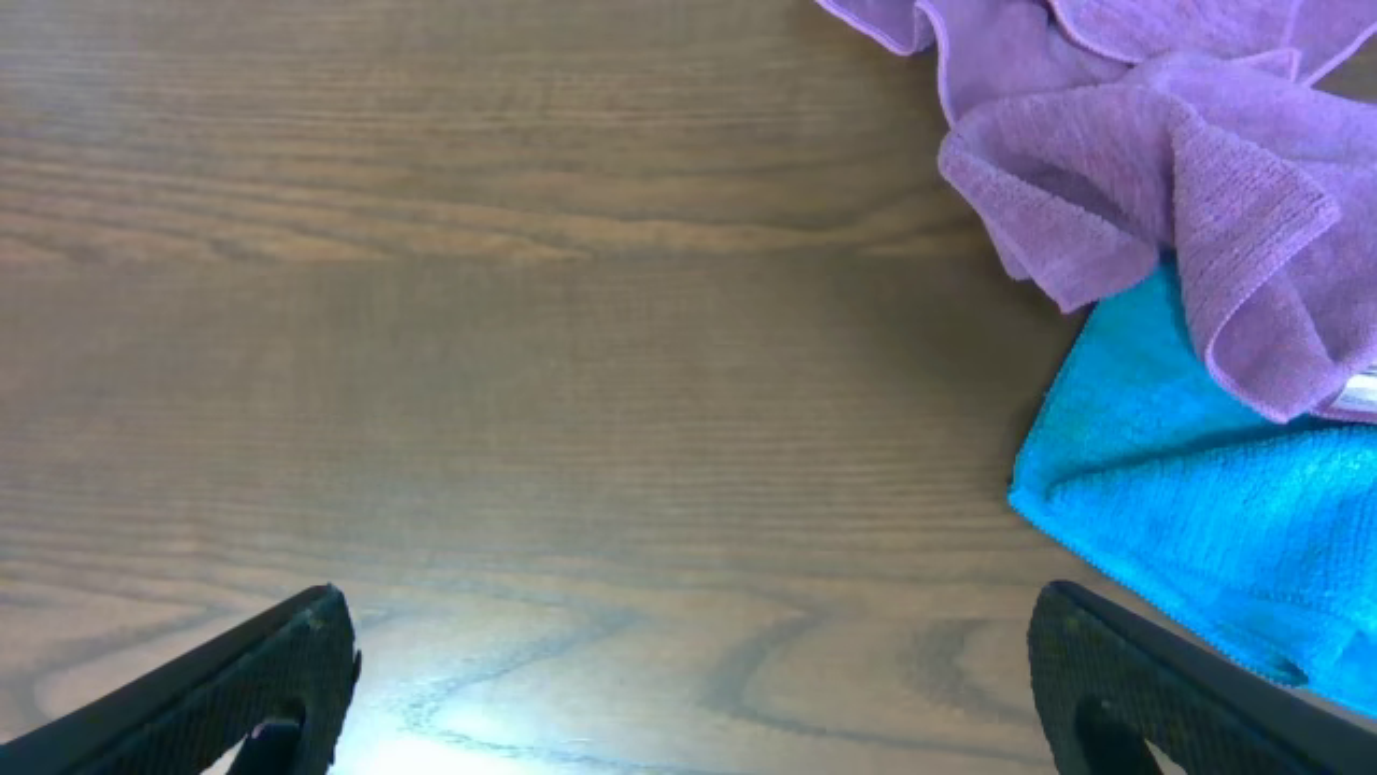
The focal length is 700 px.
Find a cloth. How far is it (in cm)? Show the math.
Pixel: (1212, 502)
Edge pixels: (1166, 614), (1296, 421)
Apparent size = sqrt((1296 - 1166)**2 + (614 - 421)**2) = 233 px
Real size ~ 11.0 cm
Depth = focal length * real size / apparent size = 700 * 11.0 / 233 = 33.0 cm
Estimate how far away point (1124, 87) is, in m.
0.33
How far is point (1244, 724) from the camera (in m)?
0.06
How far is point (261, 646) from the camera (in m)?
0.08
